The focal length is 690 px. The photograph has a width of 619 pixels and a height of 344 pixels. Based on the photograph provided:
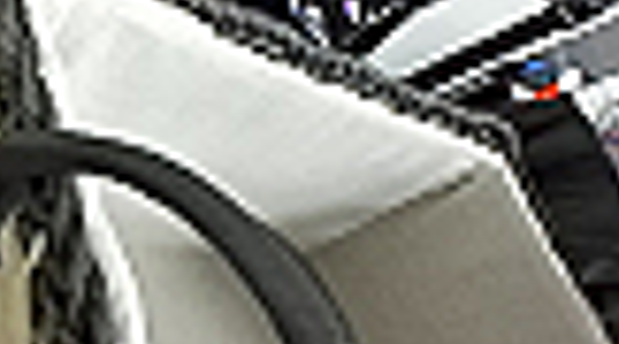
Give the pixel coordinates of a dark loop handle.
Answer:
(263, 256)

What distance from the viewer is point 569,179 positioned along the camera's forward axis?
1545 mm

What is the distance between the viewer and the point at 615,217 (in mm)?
1482

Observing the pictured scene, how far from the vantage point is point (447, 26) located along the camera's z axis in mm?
1619

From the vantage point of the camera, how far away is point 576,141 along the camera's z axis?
61.85 inches
